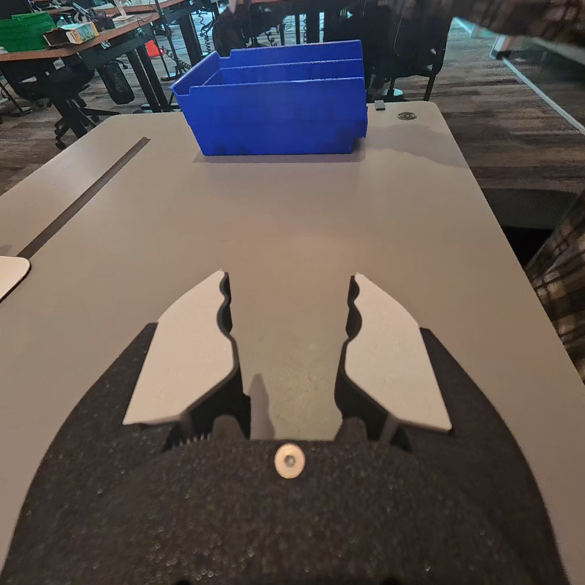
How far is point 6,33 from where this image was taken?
1432 millimetres

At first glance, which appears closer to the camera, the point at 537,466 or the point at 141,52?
the point at 537,466

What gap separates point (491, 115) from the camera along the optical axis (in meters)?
2.041

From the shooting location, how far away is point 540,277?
0.907ft

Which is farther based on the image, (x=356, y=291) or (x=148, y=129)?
(x=148, y=129)

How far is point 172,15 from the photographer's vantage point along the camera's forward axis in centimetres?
233.9

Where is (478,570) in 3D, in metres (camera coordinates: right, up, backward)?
(0.028, -0.043, -0.038)

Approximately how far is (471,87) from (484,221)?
10.709 feet

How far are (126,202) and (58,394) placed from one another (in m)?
0.287

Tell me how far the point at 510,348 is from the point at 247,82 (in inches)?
24.64

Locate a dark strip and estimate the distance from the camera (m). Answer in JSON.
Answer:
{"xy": [85, 196], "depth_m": 0.398}

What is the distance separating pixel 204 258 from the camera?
0.293 m

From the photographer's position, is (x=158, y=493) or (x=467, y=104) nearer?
(x=158, y=493)

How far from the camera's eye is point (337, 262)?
0.894 feet

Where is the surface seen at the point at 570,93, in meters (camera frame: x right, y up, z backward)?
(2.420, 1.733, -2.137)

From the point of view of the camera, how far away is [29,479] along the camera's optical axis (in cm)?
17.6

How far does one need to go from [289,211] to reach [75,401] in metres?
0.297

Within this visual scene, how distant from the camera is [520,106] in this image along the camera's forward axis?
209.9cm

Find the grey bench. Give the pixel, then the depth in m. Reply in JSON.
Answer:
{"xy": [285, 221], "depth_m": 0.321}
